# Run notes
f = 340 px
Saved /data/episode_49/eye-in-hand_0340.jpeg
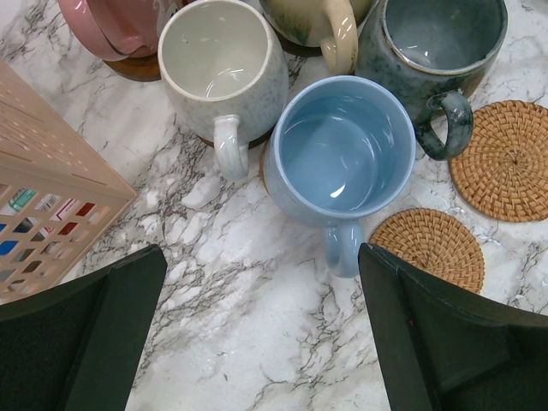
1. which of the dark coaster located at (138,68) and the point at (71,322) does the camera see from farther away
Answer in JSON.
{"result": "dark coaster located at (138,68)"}
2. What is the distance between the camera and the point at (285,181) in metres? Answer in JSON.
{"result_m": 0.208}
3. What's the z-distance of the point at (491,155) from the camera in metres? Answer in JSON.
{"result_m": 0.288}
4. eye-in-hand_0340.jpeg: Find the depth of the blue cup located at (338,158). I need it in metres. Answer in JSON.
{"result_m": 0.292}
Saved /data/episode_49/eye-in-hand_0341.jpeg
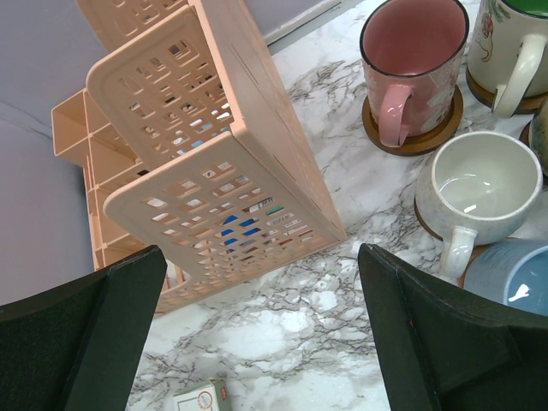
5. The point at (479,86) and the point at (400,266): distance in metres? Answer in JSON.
{"result_m": 0.346}
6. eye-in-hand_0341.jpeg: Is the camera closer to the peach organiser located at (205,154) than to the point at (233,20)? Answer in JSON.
{"result": true}
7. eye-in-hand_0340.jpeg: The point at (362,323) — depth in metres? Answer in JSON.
{"result_m": 0.286}
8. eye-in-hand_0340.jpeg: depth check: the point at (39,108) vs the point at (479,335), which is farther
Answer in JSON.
{"result": "point at (39,108)"}
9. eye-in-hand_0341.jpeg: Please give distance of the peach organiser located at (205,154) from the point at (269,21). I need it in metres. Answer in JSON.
{"result_m": 0.419}
